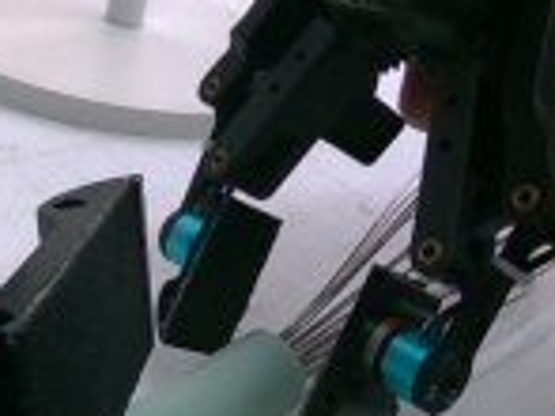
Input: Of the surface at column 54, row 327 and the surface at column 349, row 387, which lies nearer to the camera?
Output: Looking at the surface at column 54, row 327 and the surface at column 349, row 387, the camera sits closer to the surface at column 54, row 327.
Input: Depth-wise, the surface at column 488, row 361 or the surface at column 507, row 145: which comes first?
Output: In this photo, of the surface at column 488, row 361 and the surface at column 507, row 145, the one closer to the camera is the surface at column 507, row 145.
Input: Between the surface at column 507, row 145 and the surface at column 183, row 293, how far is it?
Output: The surface at column 183, row 293 and the surface at column 507, row 145 are 0.089 m apart.
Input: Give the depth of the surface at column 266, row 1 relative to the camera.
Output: The surface at column 266, row 1 has a depth from the camera of 0.217 m.
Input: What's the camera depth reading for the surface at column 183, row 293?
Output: The camera depth at the surface at column 183, row 293 is 0.208 m.
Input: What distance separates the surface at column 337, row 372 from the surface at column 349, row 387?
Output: The distance separating the surface at column 337, row 372 and the surface at column 349, row 387 is roughly 0.004 m.
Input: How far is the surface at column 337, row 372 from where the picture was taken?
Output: Seen from the camera, the surface at column 337, row 372 lies at a depth of 0.176 m.
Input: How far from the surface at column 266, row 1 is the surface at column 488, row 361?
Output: Measured point to point, the surface at column 488, row 361 and the surface at column 266, row 1 are 0.138 m apart.
